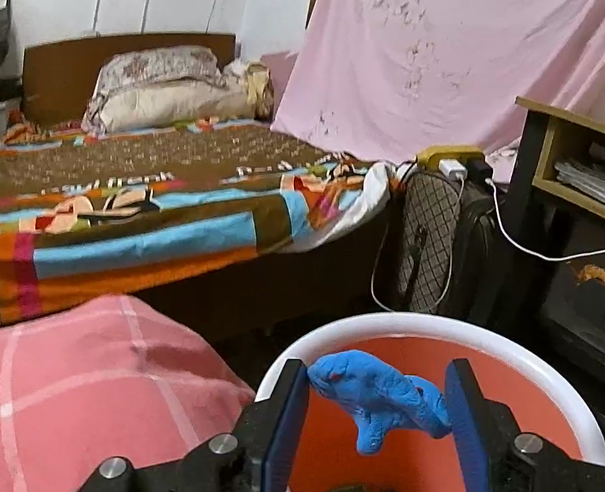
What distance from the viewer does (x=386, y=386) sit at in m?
0.102

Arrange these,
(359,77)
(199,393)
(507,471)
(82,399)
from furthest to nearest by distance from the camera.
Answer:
1. (359,77)
2. (199,393)
3. (82,399)
4. (507,471)

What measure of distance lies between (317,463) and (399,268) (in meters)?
0.565

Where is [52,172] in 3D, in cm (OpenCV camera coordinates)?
(-84.8, -25.6, 106.3)

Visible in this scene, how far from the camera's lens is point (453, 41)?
1.041 meters

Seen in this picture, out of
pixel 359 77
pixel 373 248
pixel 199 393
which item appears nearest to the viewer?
pixel 199 393

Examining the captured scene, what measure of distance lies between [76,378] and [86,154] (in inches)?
54.07

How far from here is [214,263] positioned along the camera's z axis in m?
0.650

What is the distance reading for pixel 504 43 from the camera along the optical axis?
889mm

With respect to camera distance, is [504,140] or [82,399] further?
[504,140]

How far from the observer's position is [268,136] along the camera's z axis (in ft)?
5.155

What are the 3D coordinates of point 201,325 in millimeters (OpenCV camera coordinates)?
(-188, 141, 674)

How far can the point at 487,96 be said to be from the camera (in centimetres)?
97.1

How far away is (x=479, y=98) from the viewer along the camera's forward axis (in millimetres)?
993

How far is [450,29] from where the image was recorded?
1045 mm

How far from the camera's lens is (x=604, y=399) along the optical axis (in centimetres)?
71.2

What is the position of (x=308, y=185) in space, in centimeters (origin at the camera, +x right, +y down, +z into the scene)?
(1.3, -15.5, 97.2)

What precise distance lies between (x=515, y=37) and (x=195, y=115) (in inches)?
59.94

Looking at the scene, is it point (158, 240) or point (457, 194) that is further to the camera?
point (457, 194)

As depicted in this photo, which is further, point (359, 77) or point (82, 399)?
point (359, 77)

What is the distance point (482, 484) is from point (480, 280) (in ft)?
2.427

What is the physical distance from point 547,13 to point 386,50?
2.115ft

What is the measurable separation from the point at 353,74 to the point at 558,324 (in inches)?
46.69
